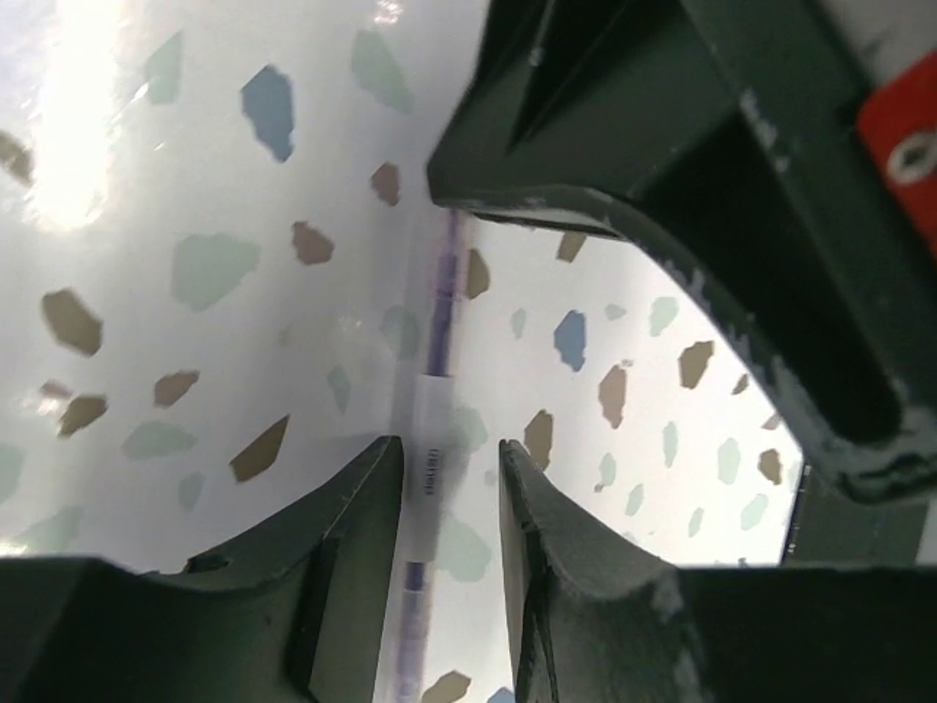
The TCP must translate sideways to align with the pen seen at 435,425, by 0.3 cm left.
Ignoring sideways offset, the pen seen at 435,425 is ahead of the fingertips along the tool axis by 1.1 cm.
